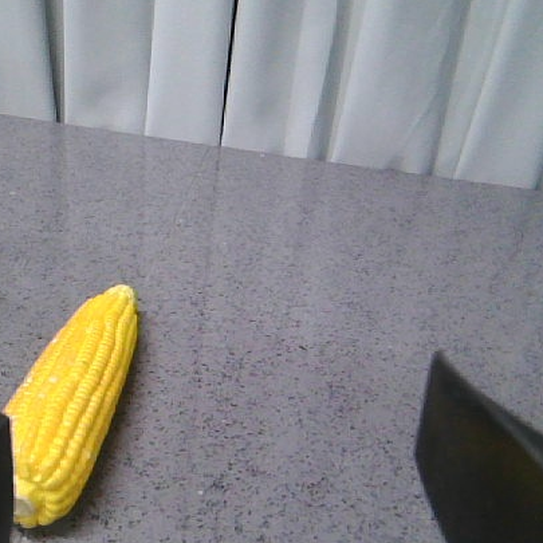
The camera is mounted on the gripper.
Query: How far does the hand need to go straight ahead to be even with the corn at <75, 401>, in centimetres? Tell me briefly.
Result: 18.0 cm more.
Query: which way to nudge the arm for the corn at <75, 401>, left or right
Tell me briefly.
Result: The answer is left.
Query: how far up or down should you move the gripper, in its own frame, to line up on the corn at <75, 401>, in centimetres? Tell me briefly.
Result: The gripper should go 11.3 cm down.
